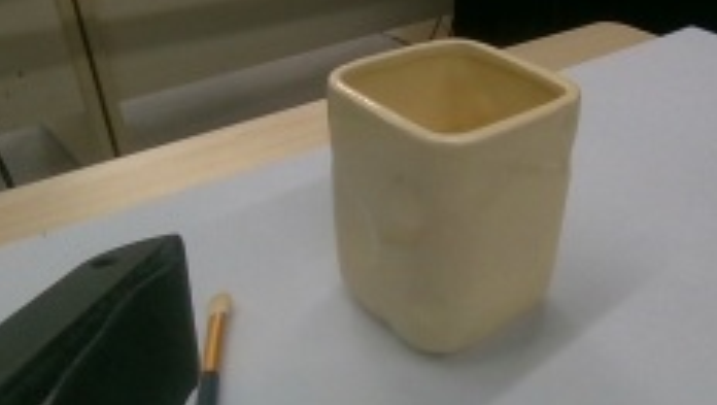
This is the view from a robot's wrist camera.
The estimated depth of the point at (304, 381) from the camera is 0.284 m.
The estimated depth of the point at (78, 156) from the camera is 1.612 m.
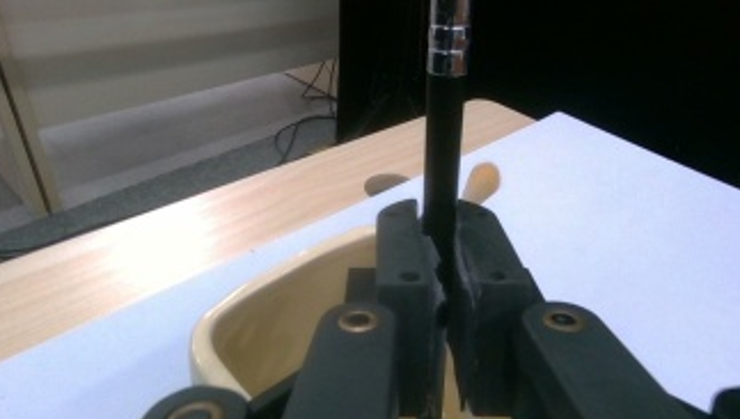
The estimated depth of the cup at pixel (246, 326) from the camera is 0.140 m.
The estimated depth of the point at (21, 143) from the camera is 1.185 m.
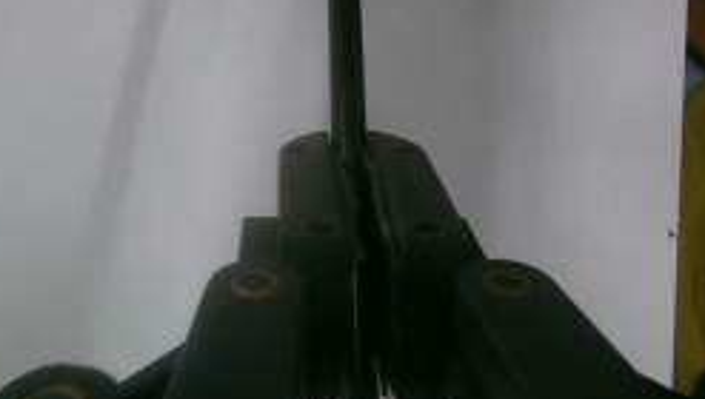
The estimated depth of the point at (98, 112) from the camera is 0.152 m.
The estimated depth of the point at (21, 106) from the camera is 0.147 m.
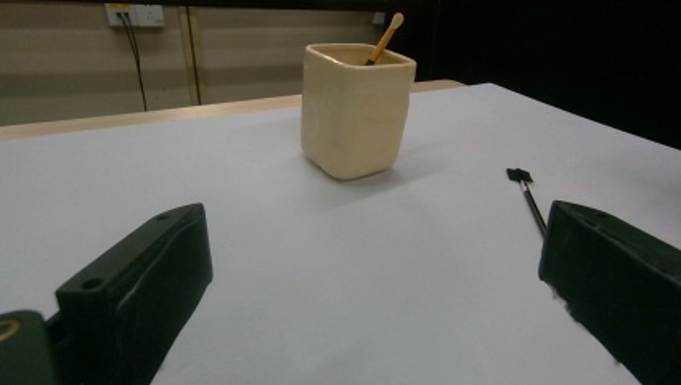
The estimated depth of the point at (346, 328) from the camera is 0.204 m.
The estimated depth of the point at (403, 342) from the camera is 0.200 m.
